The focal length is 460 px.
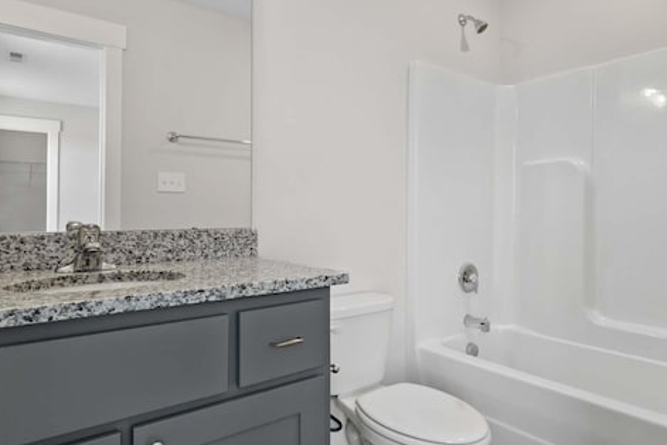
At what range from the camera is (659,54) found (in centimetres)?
197

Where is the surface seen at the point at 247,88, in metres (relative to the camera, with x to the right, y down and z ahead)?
(-0.32, -0.50, 1.72)

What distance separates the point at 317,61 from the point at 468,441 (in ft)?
4.95

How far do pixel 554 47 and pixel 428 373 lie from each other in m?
1.88

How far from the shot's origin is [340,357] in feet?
5.61

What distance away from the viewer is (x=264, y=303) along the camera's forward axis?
106 centimetres

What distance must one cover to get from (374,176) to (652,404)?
1581 mm

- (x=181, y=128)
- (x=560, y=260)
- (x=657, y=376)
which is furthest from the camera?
(x=560, y=260)

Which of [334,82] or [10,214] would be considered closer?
[10,214]

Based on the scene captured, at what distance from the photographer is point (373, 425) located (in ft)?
4.78

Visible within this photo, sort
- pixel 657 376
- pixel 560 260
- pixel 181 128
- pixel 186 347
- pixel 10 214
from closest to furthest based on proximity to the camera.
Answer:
1. pixel 186 347
2. pixel 10 214
3. pixel 181 128
4. pixel 657 376
5. pixel 560 260

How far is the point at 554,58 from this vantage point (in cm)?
250

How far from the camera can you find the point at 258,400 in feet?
3.40

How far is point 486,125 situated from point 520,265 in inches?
31.6

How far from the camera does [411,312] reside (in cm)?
218

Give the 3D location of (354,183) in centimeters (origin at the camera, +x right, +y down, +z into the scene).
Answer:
(10, -17, 204)

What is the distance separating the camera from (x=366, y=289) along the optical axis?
81.2 inches

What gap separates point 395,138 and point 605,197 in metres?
1.06

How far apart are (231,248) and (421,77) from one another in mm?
1257

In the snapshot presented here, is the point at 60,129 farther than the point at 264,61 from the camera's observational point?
No

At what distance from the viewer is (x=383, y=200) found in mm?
2134

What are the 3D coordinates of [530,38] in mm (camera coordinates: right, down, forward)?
(1145, -1063, 2629)

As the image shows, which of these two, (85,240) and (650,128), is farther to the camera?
(650,128)
